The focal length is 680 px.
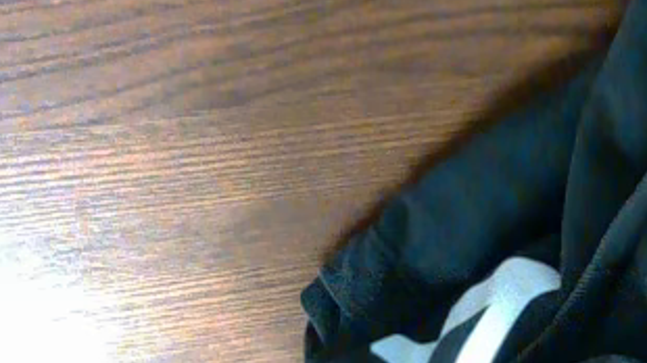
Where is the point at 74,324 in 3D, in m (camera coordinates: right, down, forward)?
(-0.078, 0.046, 0.236)

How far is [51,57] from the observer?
8.09 inches

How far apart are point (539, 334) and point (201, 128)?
0.116 metres

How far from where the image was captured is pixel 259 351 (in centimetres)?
24.1

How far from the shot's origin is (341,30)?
20.2cm

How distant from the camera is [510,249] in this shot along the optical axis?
20.1 centimetres

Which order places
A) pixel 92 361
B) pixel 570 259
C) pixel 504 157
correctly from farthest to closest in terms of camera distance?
pixel 92 361
pixel 504 157
pixel 570 259

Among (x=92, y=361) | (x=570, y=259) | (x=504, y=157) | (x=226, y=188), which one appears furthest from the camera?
(x=92, y=361)

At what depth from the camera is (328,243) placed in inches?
8.91

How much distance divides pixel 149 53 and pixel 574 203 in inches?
4.97

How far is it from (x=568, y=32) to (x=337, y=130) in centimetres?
7.8

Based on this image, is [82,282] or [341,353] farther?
[82,282]

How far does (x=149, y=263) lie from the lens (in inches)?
8.99

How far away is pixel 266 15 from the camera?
7.90 inches

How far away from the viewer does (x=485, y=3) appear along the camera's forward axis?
199 millimetres

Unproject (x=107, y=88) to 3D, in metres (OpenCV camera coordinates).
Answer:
(-0.060, -0.027, 0.208)

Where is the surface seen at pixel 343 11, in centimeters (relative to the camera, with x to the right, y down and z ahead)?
(0.6, -5.0, 20.0)

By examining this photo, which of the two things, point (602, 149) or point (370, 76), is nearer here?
point (602, 149)

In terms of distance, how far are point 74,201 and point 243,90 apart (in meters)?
0.061

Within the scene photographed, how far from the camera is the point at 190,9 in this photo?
0.200m

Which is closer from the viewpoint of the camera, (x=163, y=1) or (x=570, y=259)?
(x=570, y=259)

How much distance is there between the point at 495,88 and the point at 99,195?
12.5 centimetres

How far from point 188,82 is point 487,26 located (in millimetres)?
90
